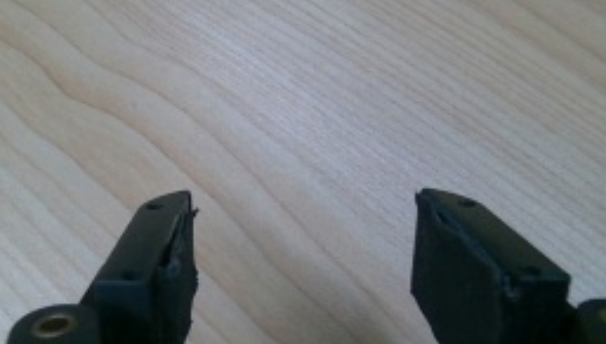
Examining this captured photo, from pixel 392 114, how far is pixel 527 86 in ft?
0.13

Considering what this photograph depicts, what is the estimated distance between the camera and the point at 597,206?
0.14m

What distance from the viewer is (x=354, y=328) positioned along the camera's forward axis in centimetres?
12.9

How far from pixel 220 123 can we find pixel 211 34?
34 millimetres

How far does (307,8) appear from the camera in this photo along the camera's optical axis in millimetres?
172

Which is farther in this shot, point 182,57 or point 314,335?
point 182,57

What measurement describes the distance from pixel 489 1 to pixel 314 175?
8.3 centimetres

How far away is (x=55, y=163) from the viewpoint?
150 millimetres

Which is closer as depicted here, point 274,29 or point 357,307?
point 357,307

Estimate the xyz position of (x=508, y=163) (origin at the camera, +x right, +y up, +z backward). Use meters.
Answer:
(0.057, 0.002, -0.148)

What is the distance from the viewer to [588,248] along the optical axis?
0.450 ft

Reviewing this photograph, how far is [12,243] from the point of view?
139mm

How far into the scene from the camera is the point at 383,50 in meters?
0.16

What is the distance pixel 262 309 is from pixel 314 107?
6.2 centimetres

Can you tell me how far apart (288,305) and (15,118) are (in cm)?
10.5

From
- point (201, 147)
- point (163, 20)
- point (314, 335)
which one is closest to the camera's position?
point (314, 335)

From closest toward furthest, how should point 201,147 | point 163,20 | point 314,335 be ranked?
point 314,335
point 201,147
point 163,20

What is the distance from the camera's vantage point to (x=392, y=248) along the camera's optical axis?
0.452 feet

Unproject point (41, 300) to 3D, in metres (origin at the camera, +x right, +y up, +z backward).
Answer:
(-0.071, -0.035, -0.132)

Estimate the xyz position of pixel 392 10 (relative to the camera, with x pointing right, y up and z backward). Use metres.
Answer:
(0.028, 0.052, -0.171)

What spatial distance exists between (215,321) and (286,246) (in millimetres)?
27

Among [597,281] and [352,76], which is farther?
[352,76]

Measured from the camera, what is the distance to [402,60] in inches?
6.41
